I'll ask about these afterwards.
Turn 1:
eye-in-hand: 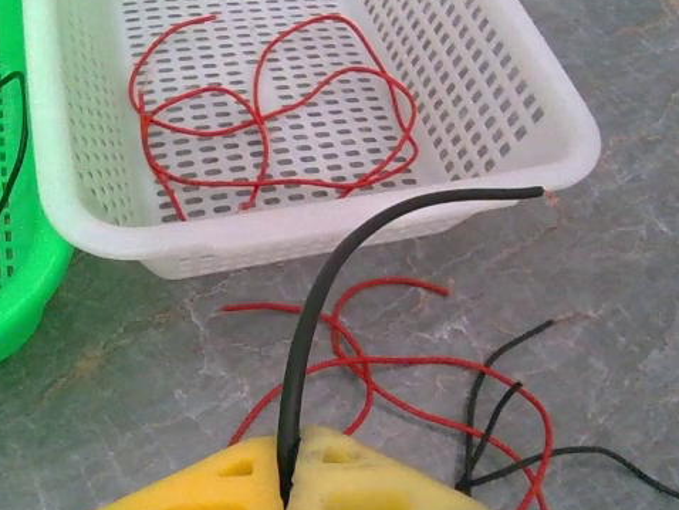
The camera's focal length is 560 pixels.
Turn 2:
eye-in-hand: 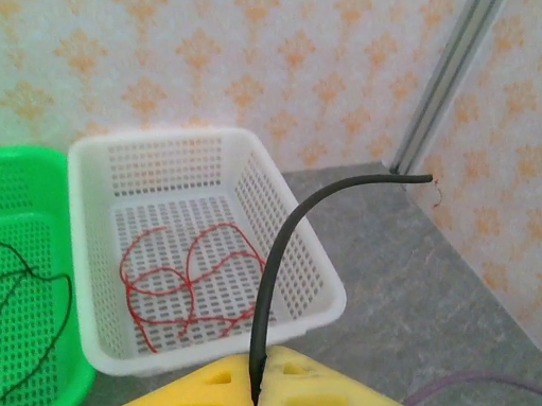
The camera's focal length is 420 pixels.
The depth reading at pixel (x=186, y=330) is 49 cm.
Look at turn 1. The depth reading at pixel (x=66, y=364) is 28 cm.
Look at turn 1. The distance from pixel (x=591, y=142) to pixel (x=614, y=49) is 28 cm.
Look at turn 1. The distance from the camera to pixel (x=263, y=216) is 23 cm.
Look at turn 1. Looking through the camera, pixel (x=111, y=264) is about 31 cm away.
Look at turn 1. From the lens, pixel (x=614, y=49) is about 51 cm away.
